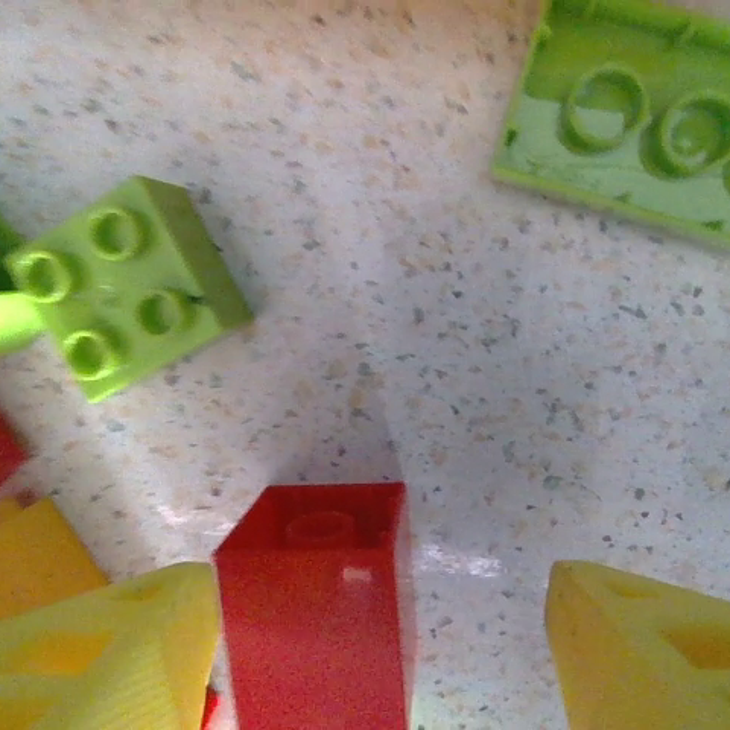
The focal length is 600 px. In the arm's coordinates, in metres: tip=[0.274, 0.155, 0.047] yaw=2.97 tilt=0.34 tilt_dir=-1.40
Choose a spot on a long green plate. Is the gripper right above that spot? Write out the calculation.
Long green plate: pixel (689, 143)
Where the gripper would land: (384, 576)
Offset right in the image ≈ 0.052 m
Offset up in the image ≈ 0.071 m
Image right, in the arm's axes = (cos(yaw), sin(yaw)) = (cos(2.97), sin(2.97)) = (-0.985, 0.171)
Image up, in the arm's axes = (-sin(yaw), cos(yaw)) = (-0.171, -0.985)
Move = offset right × image right + offset up × image up = 0.052 × (-0.985, 0.171) + 0.071 × (-0.171, -0.985) = (-0.063, -0.061) m
New position = tip + move = (0.274, 0.155) + (-0.063, -0.061) = (0.211, 0.094) m
Distance to move = √((-0.063)² + (-0.061)²) = 0.088 m
Lined up (within 0.02 m)? 0.088 ≥ 0.02, so no
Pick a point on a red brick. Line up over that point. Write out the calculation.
Red brick: pixel (317, 610)
Where the gripper would land: (384, 576)
Offset right in the image ≈ -0.012 m
Offset up in the image ≈ -0.007 m
Image right, in the arm's axes = (cos(yaw), sin(yaw)) = (cos(2.97), sin(2.97)) = (-0.985, 0.171)
Image up, in the arm's axes = (-sin(yaw), cos(yaw)) = (-0.171, -0.985)
Move = offset right × image right + offset up × image up = -0.012 × (-0.985, 0.171) + (-0.007) × (-0.171, -0.985) = (0.013, 0.005) m
New position = tip + move = (0.274, 0.155) + (0.013, 0.005) = (0.287, 0.160) m
Distance to move = √(0.013² + 0.005²) = 0.014 m
Lined up to begin with (within 0.02 m)? 0.014 < 0.02, so yes
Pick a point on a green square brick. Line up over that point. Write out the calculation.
Green square brick: pixel (133, 280)
Where the gripper would land: (384, 576)
Offset right in the image ≈ -0.047 m
Offset up in the image ≈ 0.049 m
Image right, in the arm's axes = (cos(yaw), sin(yaw)) = (cos(2.97), sin(2.97)) = (-0.985, 0.171)
Image up, in the arm's axes = (-sin(yaw), cos(yaw)) = (-0.171, -0.985)
Move = offset right × image right + offset up × image up = -0.047 × (-0.985, 0.171) + 0.049 × (-0.171, -0.985) = (0.038, -0.056) m
New position = tip + move = (0.274, 0.155) + (0.038, -0.056) = (0.312, 0.099) m
Distance to move = √(0.038² + (-0.056)²) = 0.068 m
Lined up to begin with (within 0.02 m)? 0.068 ≥ 0.02, so no
